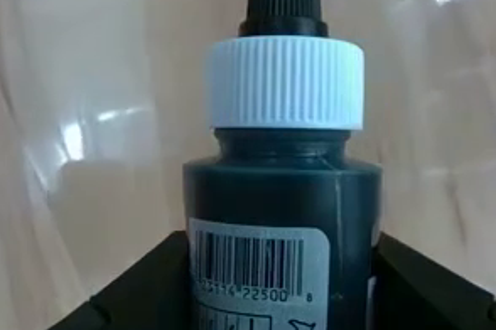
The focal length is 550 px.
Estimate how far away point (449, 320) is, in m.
0.070
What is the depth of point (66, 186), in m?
0.184
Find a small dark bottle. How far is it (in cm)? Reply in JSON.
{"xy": [279, 196], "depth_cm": 9.8}
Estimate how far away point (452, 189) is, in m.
0.197
